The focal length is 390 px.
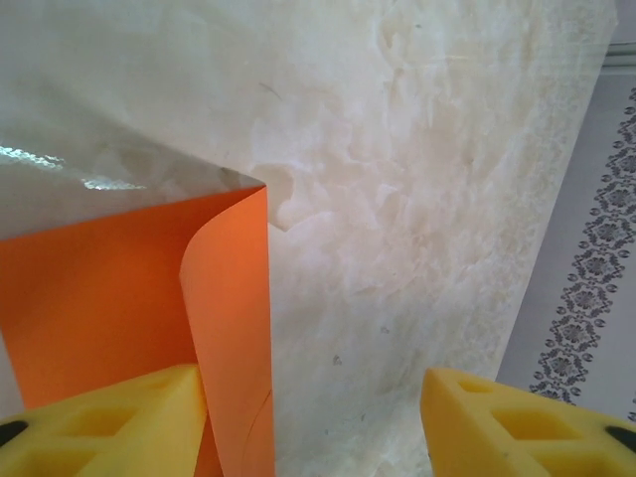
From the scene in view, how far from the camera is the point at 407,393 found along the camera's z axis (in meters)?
0.349

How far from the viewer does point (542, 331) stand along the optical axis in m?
0.679

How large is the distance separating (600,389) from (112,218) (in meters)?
0.768

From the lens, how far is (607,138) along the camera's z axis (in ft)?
2.182

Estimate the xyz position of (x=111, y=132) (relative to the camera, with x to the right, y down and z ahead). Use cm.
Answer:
(-5.9, -3.2, 11.5)

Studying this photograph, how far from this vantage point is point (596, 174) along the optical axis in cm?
66.7

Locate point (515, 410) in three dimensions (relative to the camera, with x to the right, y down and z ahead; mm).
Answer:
(37, 31, 70)

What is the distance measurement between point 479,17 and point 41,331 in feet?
0.993

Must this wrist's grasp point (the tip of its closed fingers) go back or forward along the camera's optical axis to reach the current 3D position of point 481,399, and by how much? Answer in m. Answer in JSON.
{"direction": "back", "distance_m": 0.022}

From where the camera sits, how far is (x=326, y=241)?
0.204 metres

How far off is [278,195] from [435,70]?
142 millimetres

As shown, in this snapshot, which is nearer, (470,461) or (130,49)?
(470,461)

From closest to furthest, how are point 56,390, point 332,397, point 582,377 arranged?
point 56,390 → point 332,397 → point 582,377

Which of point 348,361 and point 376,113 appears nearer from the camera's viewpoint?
point 376,113

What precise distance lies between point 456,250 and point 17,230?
0.317 metres

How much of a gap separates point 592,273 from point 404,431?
49.2cm

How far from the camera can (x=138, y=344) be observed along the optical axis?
5.20 inches

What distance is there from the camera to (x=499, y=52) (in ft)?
0.990

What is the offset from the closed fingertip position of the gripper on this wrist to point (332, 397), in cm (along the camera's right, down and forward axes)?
(1.3, 6.6, 15.8)

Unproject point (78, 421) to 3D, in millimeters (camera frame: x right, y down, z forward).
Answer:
(-41, 32, 68)

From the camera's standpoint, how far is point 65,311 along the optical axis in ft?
0.378

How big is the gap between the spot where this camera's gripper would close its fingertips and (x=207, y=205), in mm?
78

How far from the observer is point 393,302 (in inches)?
11.01

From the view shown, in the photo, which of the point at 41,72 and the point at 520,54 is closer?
the point at 41,72

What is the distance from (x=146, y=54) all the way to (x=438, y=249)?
0.258 m

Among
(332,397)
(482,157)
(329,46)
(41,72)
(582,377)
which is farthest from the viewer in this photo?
(582,377)

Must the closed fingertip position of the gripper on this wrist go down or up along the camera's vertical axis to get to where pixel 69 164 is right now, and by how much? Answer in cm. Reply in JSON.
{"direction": "up", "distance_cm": 5.6}
